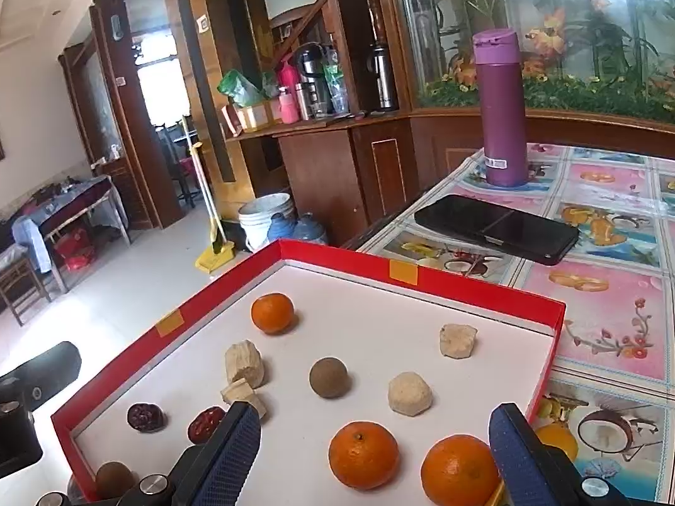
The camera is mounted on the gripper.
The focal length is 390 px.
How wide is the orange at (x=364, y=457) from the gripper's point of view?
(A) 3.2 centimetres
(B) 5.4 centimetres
A
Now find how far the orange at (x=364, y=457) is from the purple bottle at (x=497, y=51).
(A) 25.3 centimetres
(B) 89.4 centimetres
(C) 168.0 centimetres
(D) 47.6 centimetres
D
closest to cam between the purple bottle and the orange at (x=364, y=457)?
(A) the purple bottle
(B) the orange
B
